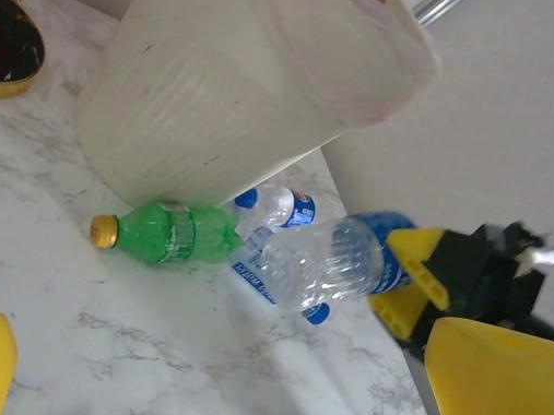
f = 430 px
The green bottle at pixel x=160, y=233, relative to the gripper: left side or right side? -> Left
Report the depth value at the green bottle at pixel x=160, y=233. Roughly is fine. Don't use digits. -> Forty-one centimetres
